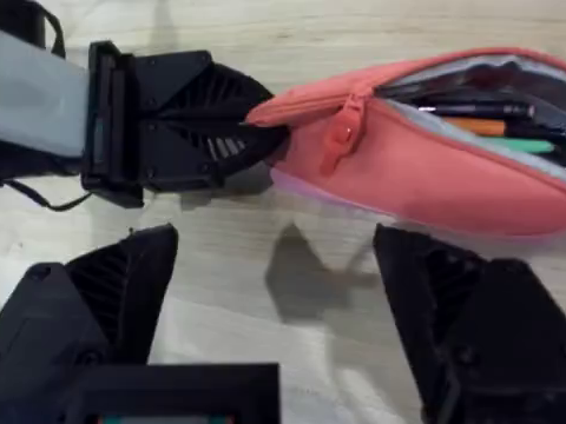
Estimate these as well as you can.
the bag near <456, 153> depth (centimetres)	23.8
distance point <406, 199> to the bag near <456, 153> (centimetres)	4.6
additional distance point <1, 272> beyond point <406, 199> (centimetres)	17.8
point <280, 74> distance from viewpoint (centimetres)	36.6
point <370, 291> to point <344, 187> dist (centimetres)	8.6
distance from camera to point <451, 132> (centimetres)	24.0
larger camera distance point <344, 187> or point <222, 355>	point <222, 355>
